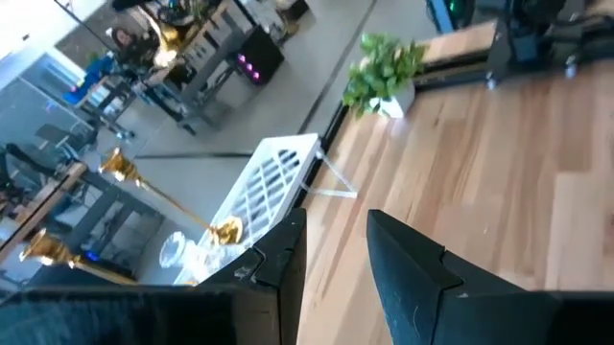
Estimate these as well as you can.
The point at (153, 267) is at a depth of 2.57 m.
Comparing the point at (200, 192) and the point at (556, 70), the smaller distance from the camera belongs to the point at (556, 70).
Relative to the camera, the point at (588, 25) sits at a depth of 0.48 m.
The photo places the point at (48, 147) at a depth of 3.61 m.
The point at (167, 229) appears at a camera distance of 2.84 m.
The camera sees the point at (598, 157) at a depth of 0.38 m.
